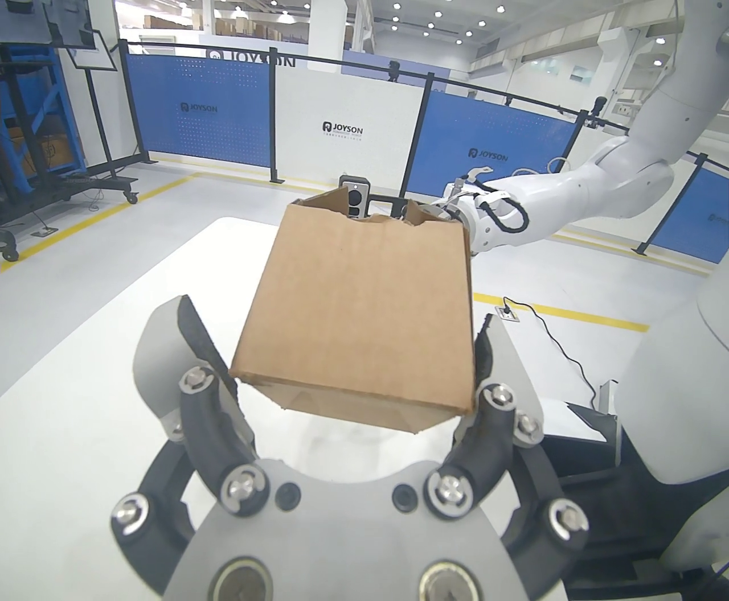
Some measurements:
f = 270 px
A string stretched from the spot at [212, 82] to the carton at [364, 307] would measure 3.44 m.
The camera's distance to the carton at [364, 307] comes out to 0.11 m.
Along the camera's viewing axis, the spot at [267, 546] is 0.05 m out.
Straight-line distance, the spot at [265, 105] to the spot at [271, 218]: 1.29 m.
